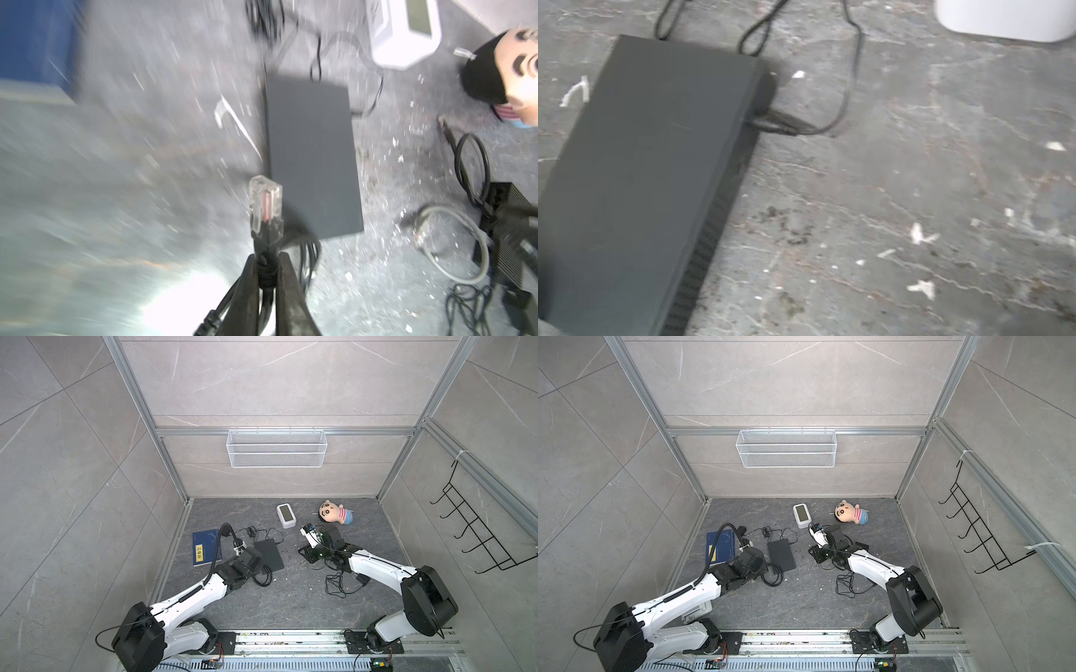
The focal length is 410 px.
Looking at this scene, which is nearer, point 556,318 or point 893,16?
point 556,318

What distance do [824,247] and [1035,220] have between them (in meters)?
0.098

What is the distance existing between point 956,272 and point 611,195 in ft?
0.582

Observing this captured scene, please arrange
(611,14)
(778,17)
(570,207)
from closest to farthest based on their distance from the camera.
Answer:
1. (570,207)
2. (778,17)
3. (611,14)

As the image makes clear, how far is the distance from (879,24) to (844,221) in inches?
4.52

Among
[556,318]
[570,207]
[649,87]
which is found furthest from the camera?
[649,87]

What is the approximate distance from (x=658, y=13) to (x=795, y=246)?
0.191 meters

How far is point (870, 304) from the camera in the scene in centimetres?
19.0

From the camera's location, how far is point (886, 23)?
251mm

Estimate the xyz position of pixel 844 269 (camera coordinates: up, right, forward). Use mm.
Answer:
(-47, 18, 199)

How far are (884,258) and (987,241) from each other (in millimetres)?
47

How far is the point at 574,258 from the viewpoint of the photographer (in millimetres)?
201

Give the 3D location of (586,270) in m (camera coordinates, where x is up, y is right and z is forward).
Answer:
(-0.049, -0.112, 0.197)

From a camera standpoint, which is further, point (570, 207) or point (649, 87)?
point (649, 87)

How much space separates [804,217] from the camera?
213 mm

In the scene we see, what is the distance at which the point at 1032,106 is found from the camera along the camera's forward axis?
214 mm

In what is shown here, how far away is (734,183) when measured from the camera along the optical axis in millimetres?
219

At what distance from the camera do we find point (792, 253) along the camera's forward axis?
20.7 centimetres

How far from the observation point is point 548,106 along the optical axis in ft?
0.921

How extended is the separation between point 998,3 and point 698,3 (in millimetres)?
189

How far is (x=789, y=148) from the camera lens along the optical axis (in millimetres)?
232

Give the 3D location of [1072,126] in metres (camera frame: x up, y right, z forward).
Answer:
(0.017, 0.126, 0.206)

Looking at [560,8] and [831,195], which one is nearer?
[831,195]
